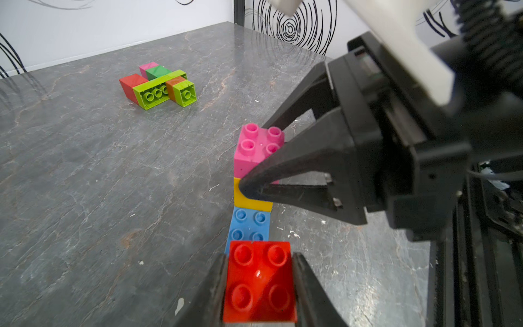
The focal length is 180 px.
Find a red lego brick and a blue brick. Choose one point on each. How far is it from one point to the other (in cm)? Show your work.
Red lego brick: pixel (260, 280), depth ~ 8.4 cm
Blue brick: pixel (248, 226), depth ~ 13.7 cm
Difference across the image ~ 1.1 cm
Depth difference = 13.7 - 8.4 = 5.3 cm
Straight-line distance = sqrt(difference across the image**2 + depth difference**2) = sqrt(1.1**2 + 5.3**2) = 5.4 cm
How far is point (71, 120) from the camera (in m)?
0.29
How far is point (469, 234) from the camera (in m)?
0.23
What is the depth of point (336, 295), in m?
0.17
